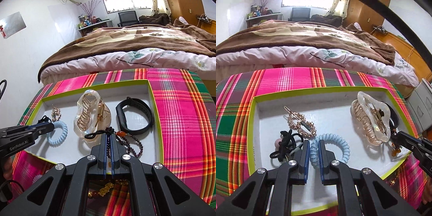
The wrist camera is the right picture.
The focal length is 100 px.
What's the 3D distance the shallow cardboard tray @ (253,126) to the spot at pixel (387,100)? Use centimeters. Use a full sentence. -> The 3D distance between the shallow cardboard tray @ (253,126) and the spot at pixel (387,100) comes to 27.6 centimeters.
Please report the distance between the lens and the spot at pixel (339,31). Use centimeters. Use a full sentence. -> From the lens, the spot at pixel (339,31) is about 115.8 centimeters away.
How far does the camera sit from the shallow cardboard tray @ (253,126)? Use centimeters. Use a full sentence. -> In camera coordinates, the shallow cardboard tray @ (253,126) has a depth of 10.7 centimeters.
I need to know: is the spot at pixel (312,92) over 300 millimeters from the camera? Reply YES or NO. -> NO
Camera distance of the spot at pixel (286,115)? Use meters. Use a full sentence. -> From the viewpoint of this photo, the spot at pixel (286,115) is 0.149 meters away.
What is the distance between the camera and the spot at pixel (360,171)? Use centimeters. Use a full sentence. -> Looking through the camera, the spot at pixel (360,171) is about 7.0 centimeters away.
